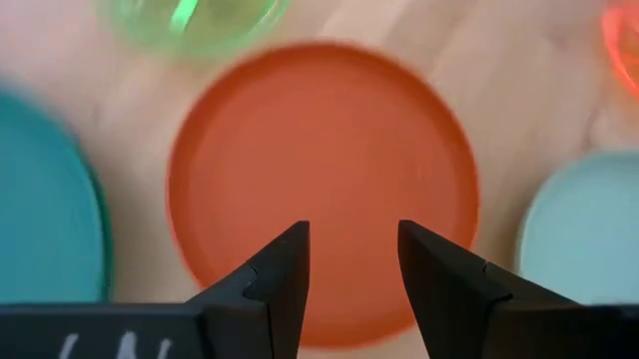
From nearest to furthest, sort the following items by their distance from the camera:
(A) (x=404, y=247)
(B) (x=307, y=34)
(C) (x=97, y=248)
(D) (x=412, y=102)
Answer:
(A) (x=404, y=247)
(C) (x=97, y=248)
(D) (x=412, y=102)
(B) (x=307, y=34)

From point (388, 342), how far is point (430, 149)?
0.139 meters

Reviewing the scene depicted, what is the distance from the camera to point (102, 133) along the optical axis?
21.8cm

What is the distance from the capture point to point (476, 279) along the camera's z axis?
65mm

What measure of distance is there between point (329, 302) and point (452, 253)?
140 mm

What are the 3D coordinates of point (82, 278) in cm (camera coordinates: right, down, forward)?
(-13.4, 5.4, 17.8)

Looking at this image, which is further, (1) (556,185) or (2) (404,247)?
(1) (556,185)

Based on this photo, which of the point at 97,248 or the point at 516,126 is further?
the point at 516,126

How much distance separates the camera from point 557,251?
0.244 m

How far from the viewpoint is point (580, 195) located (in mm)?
260

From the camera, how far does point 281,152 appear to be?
0.232 m

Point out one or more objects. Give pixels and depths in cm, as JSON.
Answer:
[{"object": "red-orange plate", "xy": [324, 170], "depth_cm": 23.5}]

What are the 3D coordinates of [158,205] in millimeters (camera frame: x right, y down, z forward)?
(-108, 15, 213)

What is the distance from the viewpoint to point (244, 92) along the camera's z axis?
0.733 ft

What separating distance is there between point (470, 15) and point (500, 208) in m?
0.177

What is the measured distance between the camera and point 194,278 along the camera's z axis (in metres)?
0.180

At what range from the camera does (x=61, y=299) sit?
17.8 cm

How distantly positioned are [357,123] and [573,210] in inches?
7.37
